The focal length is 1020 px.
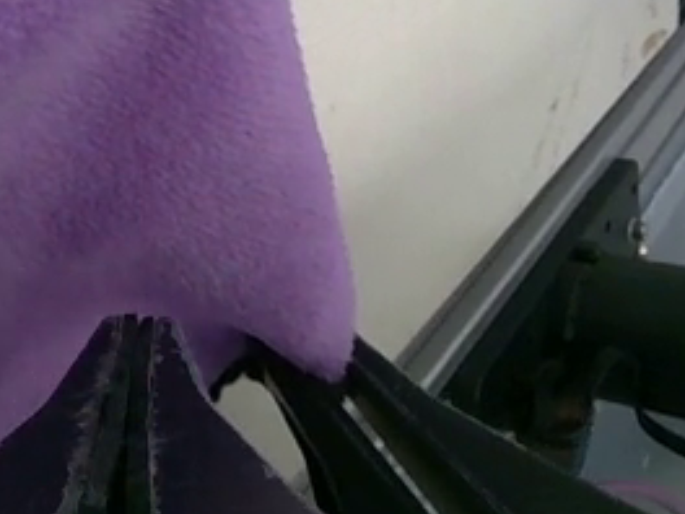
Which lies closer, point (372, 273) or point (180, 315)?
point (180, 315)

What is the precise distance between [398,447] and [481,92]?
0.688 ft

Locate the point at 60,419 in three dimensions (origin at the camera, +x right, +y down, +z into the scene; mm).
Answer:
(-28, 16, 101)

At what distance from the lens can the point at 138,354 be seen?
0.125 m

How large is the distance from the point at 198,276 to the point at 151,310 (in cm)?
1.0

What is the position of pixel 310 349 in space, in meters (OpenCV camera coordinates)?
(-0.006, 0.017, 0.191)

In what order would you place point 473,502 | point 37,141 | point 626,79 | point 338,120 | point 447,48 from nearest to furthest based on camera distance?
point 37,141, point 473,502, point 338,120, point 447,48, point 626,79

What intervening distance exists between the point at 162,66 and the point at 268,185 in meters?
0.028

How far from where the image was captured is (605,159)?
0.500 meters

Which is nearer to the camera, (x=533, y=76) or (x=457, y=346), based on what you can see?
(x=457, y=346)

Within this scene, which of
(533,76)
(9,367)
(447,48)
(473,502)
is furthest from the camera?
(533,76)

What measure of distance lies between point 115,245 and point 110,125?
23 mm

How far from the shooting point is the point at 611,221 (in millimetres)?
498

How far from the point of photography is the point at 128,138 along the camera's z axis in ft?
0.465

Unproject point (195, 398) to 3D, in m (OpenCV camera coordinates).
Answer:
(-0.016, 0.015, 0.109)

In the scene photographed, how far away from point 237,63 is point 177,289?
0.041 metres

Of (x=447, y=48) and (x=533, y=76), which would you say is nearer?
(x=447, y=48)

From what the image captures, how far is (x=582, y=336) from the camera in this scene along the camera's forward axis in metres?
0.443

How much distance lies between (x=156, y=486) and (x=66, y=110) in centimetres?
6.4

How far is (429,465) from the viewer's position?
0.618 ft

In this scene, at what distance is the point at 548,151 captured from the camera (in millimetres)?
448

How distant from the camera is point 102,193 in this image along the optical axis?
0.146m

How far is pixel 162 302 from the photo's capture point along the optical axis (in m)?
0.164
